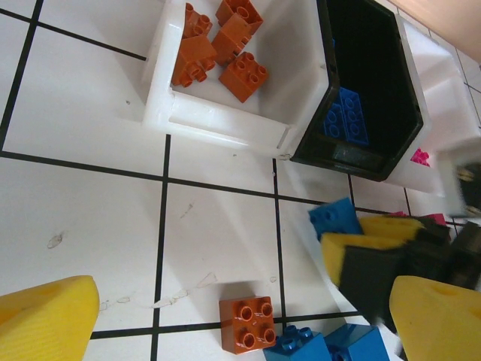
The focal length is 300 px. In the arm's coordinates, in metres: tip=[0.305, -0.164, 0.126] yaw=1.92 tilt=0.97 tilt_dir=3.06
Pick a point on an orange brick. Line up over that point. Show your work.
Orange brick: at (233, 37)
Spot straight below the gripper: (146, 296)
Error right in the picture ≈ 0.039 m
Error up in the picture ≈ 0.206 m
Picture right, in the arm's axes = (cos(yaw), sin(yaw)) = (cos(1.92), sin(1.92)) = (-0.342, 0.940)
Picture up, in the arm's axes = (-sin(yaw), cos(yaw)) = (-0.940, -0.342)
Move = error right · picture right + error up · picture up = 0.039 · (-0.342, 0.940) + 0.206 · (-0.940, -0.342) = (-0.207, -0.034) m
Goal = tip + move = (0.305, -0.164) + (-0.207, -0.034) = (0.098, -0.198) m
Distance to move = √((-0.207)² + (-0.034)²) = 0.210 m
Lined up already (within 0.02 m)? 0.210 ≥ 0.02, so no
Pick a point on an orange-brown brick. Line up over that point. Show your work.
Orange-brown brick: at (246, 317)
Spot straight below the gripper: (146, 296)
Error right in the picture ≈ 0.061 m
Error up in the picture ≈ -0.013 m
Picture right, in the arm's axes = (cos(yaw), sin(yaw)) = (cos(1.92), sin(1.92)) = (-0.342, 0.940)
Picture up, in the arm's axes = (-sin(yaw), cos(yaw)) = (-0.940, -0.342)
Move = error right · picture right + error up · picture up = 0.061 · (-0.342, 0.940) + (-0.013) · (-0.940, -0.342) = (-0.009, 0.062) m
Goal = tip + move = (0.305, -0.164) + (-0.009, 0.062) = (0.296, -0.102) m
Distance to move = √((-0.009)² + 0.062²) = 0.063 m
Lined up already (within 0.02 m)? 0.063 ≥ 0.02, so no
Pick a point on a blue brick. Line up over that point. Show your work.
Blue brick: at (336, 217)
Spot straight below the gripper: (146, 296)
Error right in the picture ≈ 0.129 m
Error up in the picture ≈ 0.059 m
Picture right, in the arm's axes = (cos(yaw), sin(yaw)) = (cos(1.92), sin(1.92)) = (-0.342, 0.940)
Picture up, in the arm's axes = (-sin(yaw), cos(yaw)) = (-0.940, -0.342)
Move = error right · picture right + error up · picture up = 0.129 · (-0.342, 0.940) + 0.059 · (-0.940, -0.342) = (-0.100, 0.101) m
Goal = tip + move = (0.305, -0.164) + (-0.100, 0.101) = (0.205, -0.063) m
Distance to move = √((-0.100)² + 0.101²) = 0.142 m
Lined up already (within 0.02 m)? 0.142 ≥ 0.02, so no
